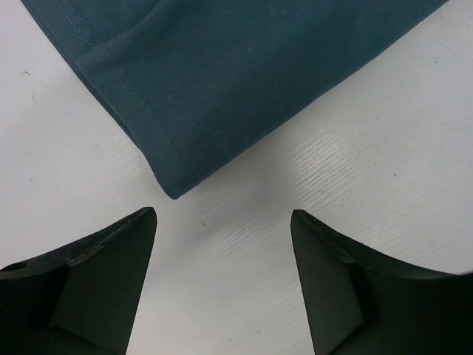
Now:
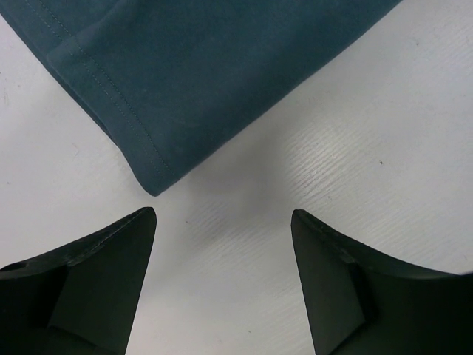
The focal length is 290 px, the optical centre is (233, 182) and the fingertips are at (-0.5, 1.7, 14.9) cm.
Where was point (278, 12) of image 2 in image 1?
[303, 28]
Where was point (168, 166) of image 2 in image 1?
[190, 171]
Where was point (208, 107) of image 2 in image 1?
[230, 116]
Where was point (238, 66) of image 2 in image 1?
[261, 78]
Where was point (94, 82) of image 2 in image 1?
[120, 88]
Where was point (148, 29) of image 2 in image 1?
[176, 39]
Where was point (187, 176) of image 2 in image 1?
[204, 180]
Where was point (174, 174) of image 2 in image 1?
[195, 179]
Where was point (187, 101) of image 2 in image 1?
[210, 109]
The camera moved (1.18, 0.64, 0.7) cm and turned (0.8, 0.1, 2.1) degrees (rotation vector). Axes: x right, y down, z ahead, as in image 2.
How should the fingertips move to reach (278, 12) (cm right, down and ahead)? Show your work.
Same point in image 1: (303, 28)
Lens distortion: small
Corrected for the turn = (303, 28) rotated by (-0.8, -0.1, -2.1) degrees = (296, 31)
Disparity in y = 31 − 12 = 19 px
Pixels from centre = 31 − 182 = -151 px
Depth = (focal length × move down − pixels from centre × move ahead) / disparity = (290 × 0.64 − (-151) × 0.7) / 19 = (185.6 − (-105.7)) / 19 = 291.3 / 19 = 15.3 cm
Right of the camera = (x − centre x) × depth / focal length = (278 − 233) × 15.3 / 290 = 2.4 cm
Down from the camera = (y − centre y) × depth / focal length = (12 − 182) × 15.3 / 290 = -9.0 cm
From the fingertips = (right, down, depth) − fingertips = (2.4, -9.0, 15.3) − (-0.5, 1.7, 14.9) = (2.9, -10.7, 0.4) cm
Between the fingers? no
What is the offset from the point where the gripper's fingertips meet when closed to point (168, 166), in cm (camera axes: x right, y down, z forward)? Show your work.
Same point in image 1: (190, 171)
Lens distortion: small
Corrected for the turn = (190, 171) rotated by (-0.8, -0.1, -2.1) degrees = (189, 177)
Disparity in x = 189 − 168 = 21 px
Pixels from centre = 189 − 233 = -44 px
Depth = (focal length × move right − pixels from centre × move ahead) / disparity = (290 × 1.18 − (-44) × 0.7) / 21 = (342.2 − (-30.8)) / 21 = 373 / 21 = 17.8 cm
Right of the camera = (x − centre x) × depth / focal length = (168 − 233) × 17.8 / 290 = -4.0 cm
Down from the camera = (y − centre y) × depth / focal length = (166 − 182) × 17.8 / 290 = -1.0 cm
From the fingertips = (right, down, depth) − fingertips = (-4.0, -1.0, 17.8) − (-0.5, 1.7, 14.9) = (-3.5, -2.7, 2.9) cm
Between the fingers? no
